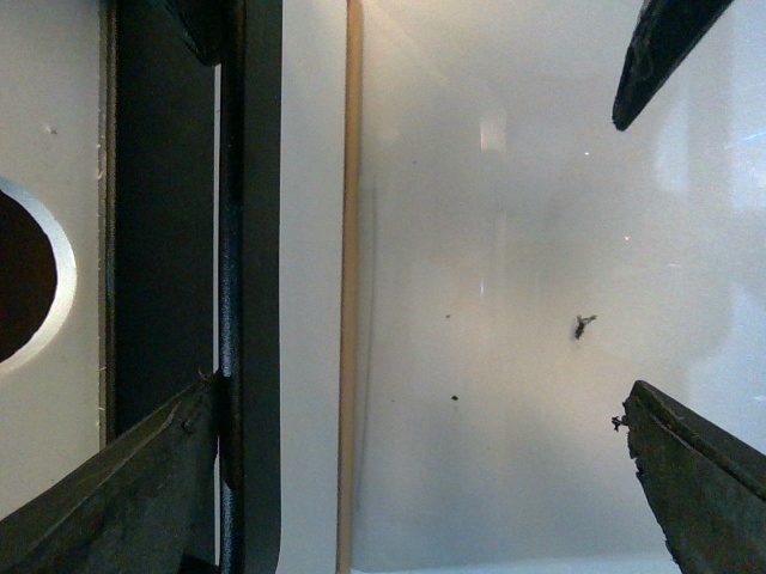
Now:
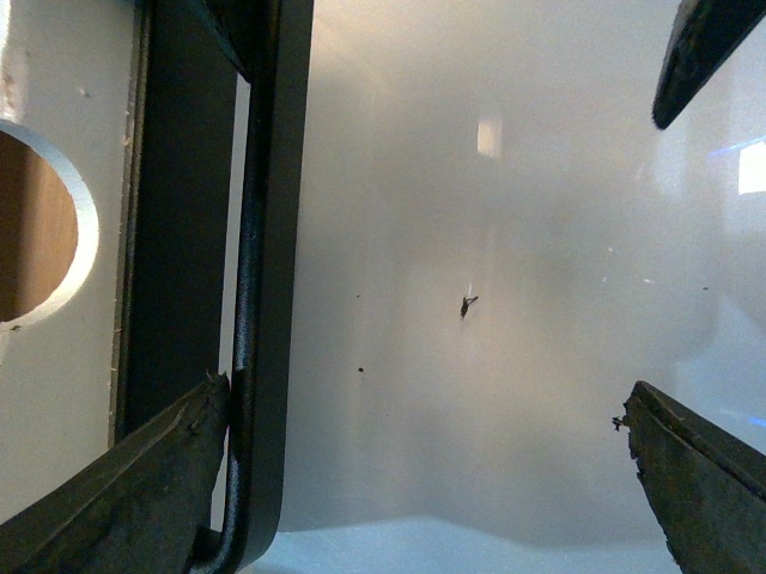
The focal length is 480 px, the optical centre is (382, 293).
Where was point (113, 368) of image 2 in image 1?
moved
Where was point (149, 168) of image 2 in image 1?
moved
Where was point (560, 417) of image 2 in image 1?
hidden
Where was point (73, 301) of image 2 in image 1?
moved
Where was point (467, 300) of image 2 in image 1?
[582, 320]
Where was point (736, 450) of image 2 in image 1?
on the gripper
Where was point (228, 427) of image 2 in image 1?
on the gripper
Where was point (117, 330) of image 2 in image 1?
moved
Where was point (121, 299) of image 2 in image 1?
moved
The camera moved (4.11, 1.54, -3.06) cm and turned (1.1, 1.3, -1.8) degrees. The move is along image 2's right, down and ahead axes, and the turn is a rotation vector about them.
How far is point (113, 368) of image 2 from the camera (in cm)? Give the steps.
Same point in image 1: it moved, so can't triangulate
Depth: about 10.7 cm
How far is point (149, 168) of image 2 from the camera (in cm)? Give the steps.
Same point in image 1: it moved, so can't triangulate
Depth: about 10.5 cm
